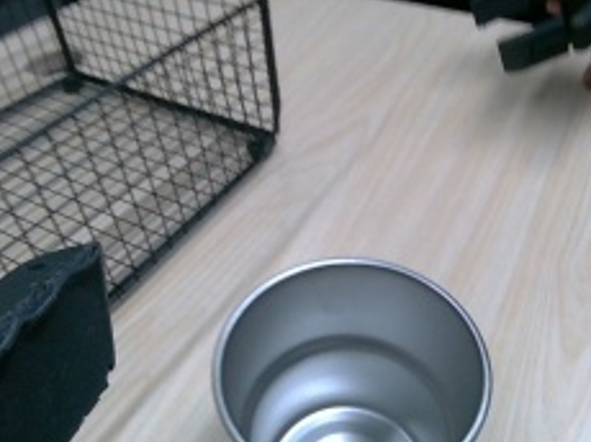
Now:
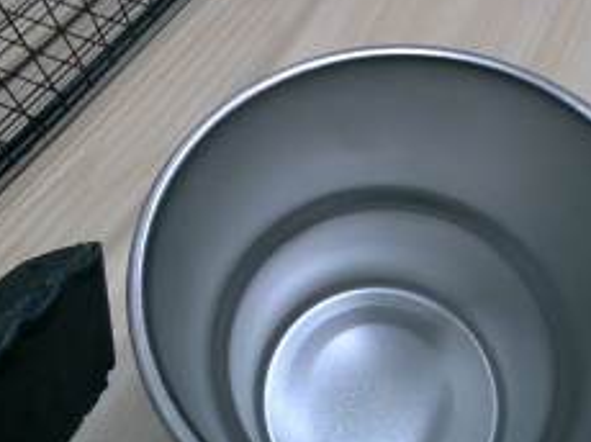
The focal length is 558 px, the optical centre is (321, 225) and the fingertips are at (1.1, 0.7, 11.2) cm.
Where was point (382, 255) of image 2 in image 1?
[348, 383]
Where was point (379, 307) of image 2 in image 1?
[348, 421]
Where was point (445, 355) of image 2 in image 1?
out of view
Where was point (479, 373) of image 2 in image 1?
out of view
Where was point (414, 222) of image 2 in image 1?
[366, 359]
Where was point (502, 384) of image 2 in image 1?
out of view
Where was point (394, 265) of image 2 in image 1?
[356, 391]
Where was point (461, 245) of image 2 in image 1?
[393, 369]
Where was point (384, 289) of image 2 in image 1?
[351, 408]
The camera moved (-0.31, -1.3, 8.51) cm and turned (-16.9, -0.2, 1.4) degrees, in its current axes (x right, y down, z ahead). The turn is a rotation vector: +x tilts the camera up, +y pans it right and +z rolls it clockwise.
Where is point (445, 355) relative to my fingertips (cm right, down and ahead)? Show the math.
In image 1: out of view, so can't triangulate
Depth by eye ≈ 12.6 cm
Right of the camera = (x − centre x) × depth / focal length = (445 − 321) × 12.6 / 558 = 2.8 cm
Down from the camera = (y − centre y) × depth / focal length = (355 − 225) × 12.6 / 558 = 2.9 cm
Offset = (right, down, depth) − fingertips = (2.8, 2.9, 12.6) − (1.1, 0.7, 11.2) = (1.7, 2.2, 1.4) cm
Is that point where the fingertips would close? no
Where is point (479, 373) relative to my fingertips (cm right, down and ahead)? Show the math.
In image 1: out of view, so can't triangulate
Depth by eye ≈ 12.2 cm
Right of the camera = (x − centre x) × depth / focal length = (479 − 321) × 12.2 / 558 = 3.5 cm
Down from the camera = (y − centre y) × depth / focal length = (373 − 225) × 12.2 / 558 = 3.2 cm
Offset = (right, down, depth) − fingertips = (3.5, 3.2, 12.2) − (1.1, 0.7, 11.2) = (2.4, 2.5, 1.0) cm
Is that point where the fingertips would close? no
